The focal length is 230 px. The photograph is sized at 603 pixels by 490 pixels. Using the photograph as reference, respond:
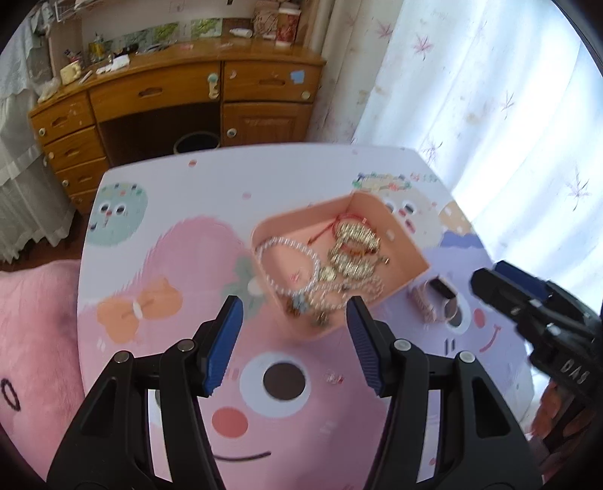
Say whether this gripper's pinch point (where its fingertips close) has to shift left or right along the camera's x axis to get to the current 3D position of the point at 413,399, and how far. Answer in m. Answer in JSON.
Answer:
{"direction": "right", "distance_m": 0.033}

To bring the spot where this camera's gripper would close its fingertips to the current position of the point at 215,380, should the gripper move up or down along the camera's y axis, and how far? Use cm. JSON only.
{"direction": "down", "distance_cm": 1.7}

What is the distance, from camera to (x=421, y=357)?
64 mm

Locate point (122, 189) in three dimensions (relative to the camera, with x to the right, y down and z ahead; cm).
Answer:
(-26.7, -7.3, 27.9)

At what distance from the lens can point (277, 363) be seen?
7.97 inches

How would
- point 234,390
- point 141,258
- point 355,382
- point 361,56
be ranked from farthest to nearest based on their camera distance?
point 361,56, point 141,258, point 355,382, point 234,390

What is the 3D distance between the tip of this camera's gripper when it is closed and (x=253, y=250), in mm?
97

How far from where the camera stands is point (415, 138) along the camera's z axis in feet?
1.593

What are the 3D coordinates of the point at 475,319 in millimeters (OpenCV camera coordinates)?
(277, 128, 262)

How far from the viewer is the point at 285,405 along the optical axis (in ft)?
0.589

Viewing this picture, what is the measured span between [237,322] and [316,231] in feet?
0.662

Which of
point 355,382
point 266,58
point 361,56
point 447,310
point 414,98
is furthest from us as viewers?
point 266,58

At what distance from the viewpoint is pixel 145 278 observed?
0.724ft

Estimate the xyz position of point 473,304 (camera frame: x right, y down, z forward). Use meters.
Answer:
(0.282, 0.108, 0.276)

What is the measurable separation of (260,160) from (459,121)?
0.401 m

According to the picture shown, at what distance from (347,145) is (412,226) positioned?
20.7 centimetres

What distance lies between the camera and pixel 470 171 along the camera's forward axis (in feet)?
1.182

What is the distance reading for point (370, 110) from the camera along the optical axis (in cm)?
49.4

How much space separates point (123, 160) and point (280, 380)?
1083 mm

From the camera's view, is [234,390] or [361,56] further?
[361,56]

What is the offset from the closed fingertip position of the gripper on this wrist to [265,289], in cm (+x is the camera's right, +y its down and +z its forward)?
(-3.3, 2.2, 11.2)

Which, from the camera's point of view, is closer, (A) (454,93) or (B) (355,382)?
(B) (355,382)

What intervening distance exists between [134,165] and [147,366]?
36.6 cm

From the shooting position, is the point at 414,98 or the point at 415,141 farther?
the point at 415,141

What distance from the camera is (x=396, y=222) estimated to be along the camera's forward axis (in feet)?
0.883

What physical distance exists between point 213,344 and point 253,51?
0.837 metres

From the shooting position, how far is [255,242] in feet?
0.774
